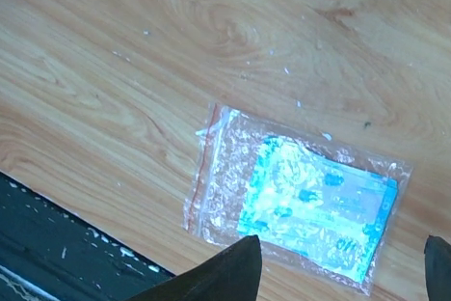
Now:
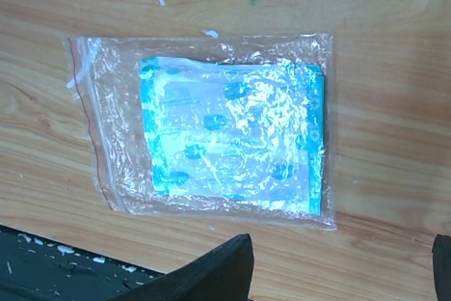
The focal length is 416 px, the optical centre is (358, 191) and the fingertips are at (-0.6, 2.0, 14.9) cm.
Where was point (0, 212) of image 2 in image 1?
[82, 206]
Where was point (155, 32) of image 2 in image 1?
[285, 121]
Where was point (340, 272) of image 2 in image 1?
out of view
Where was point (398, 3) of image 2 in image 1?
out of view
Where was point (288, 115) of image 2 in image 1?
[364, 208]
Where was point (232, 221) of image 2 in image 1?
[287, 269]
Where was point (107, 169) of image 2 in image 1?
[202, 202]
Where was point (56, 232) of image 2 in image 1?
[126, 235]
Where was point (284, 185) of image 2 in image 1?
[341, 255]
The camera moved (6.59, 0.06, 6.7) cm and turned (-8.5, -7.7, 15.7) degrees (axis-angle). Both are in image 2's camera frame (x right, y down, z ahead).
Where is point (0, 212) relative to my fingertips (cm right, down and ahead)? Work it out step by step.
Same point in image 1: (82, 206)
Lens distortion: small
Without the rotation = (82, 206) rotated by (8.5, 7.7, -15.7) degrees = (162, 207)
Shift in x = 162 - 0 = 162 px
Pixels from centre = 162 - 358 = -196 px
Depth = (focal length * move right - pixels from centre * move ahead) / shift = (416 * 6.59 - (-196) * 6.7) / 162 = (2741.44 - (-1313.2)) / 162 = 4054.64 / 162 = 25.0 cm
Right of the camera: about -21.8 cm
Down from the camera: about 1.3 cm
From the fingertips = (right, down, depth) - fingertips = (-21.8, 1.3, 25.0) - (-0.6, 2.0, 14.9) = (-21.2, -0.7, 10.1) cm
Is that point where the fingertips would close? no
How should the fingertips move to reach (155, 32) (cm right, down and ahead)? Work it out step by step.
Same point in image 1: (285, 121)
Lens distortion: small
Without the rotation = (285, 121) rotated by (8.5, 7.7, -15.7) degrees = (315, 73)
Shift in x = 315 - 155 = 160 px
Pixels from centre = 315 - 358 = -43 px
Depth = (focal length * move right - pixels from centre * move ahead) / shift = (416 * 6.59 - (-43) * 6.7) / 160 = (2741.44 - (-288.1)) / 160 = 3029.54 / 160 = 18.9 cm
Right of the camera = (x - centre x) * depth / focal length = (155 - 358) * 18.9 / 416 = -9.2 cm
Down from the camera = (y - centre y) * depth / focal length = (32 - 191) * 18.9 / 416 = -7.2 cm
From the fingertips = (right, down, depth) - fingertips = (-9.2, -7.2, 18.9) - (-0.6, 2.0, 14.9) = (-8.6, -9.2, 4.0) cm
Is that point where the fingertips would close? no
